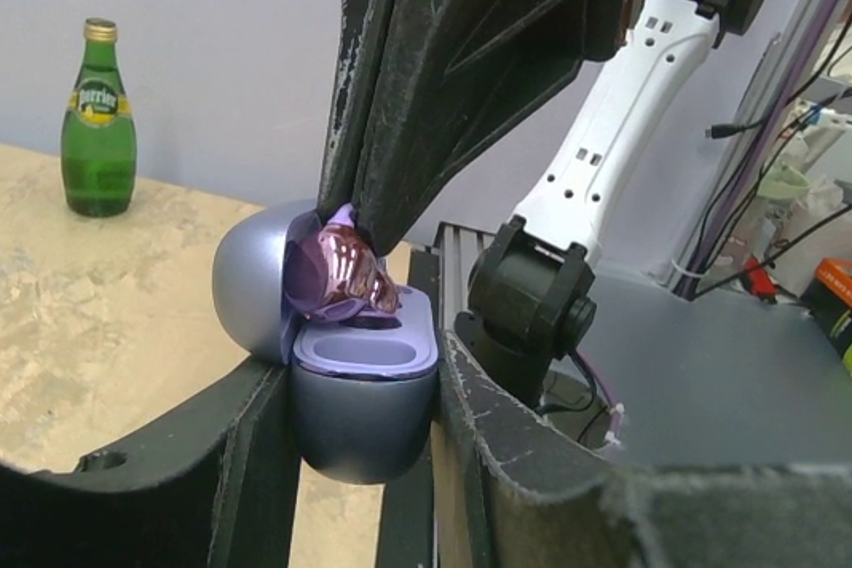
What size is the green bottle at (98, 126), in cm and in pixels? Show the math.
True size ≈ 18.8 cm
Endpoints: (98, 19), (98, 216)
Size in pixels = 216 - 19 = 197 px
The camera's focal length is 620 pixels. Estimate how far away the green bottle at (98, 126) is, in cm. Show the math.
Depth = focal length · true size / size in pixels = 620 · 18.8 / 197 = 59.2 cm
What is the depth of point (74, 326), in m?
0.482
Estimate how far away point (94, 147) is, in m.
0.582
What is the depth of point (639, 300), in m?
0.719
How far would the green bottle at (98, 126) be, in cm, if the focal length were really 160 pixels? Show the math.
Depth = focal length · true size / size in pixels = 160 · 18.8 / 197 = 15.3 cm
